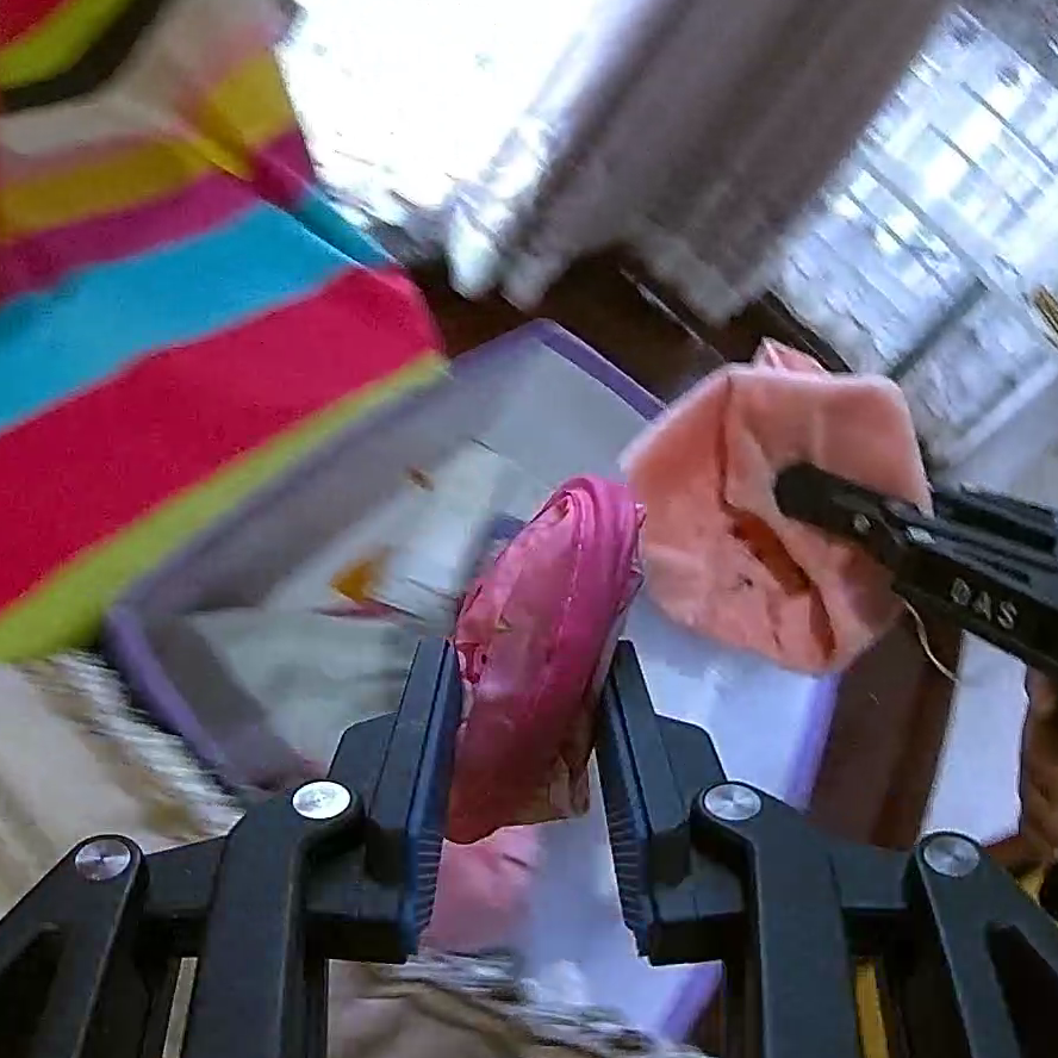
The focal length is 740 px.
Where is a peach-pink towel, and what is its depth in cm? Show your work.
Position in the image: (734, 571)
Edges: (724, 643), (817, 363)
Size in the image = √((817 - 724)² + (643 - 363)²) = 295 px
Physical size ≈ 10.2 cm
Distance = focal length × physical size / size in the image = 740 × 10.2 / 295 = 25.6 cm
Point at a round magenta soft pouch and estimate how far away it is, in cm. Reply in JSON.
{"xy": [535, 630], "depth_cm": 11.7}
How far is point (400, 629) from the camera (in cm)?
31.5
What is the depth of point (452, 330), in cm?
141.3
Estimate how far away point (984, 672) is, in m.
1.443
